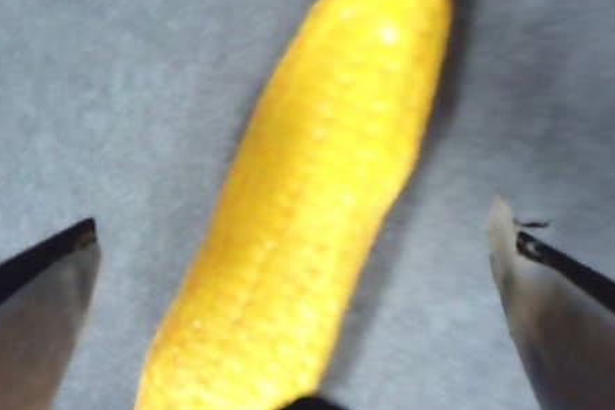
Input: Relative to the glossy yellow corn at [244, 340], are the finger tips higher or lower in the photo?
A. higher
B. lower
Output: A. higher
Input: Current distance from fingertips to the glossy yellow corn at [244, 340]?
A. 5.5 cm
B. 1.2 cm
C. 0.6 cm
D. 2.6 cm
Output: D. 2.6 cm
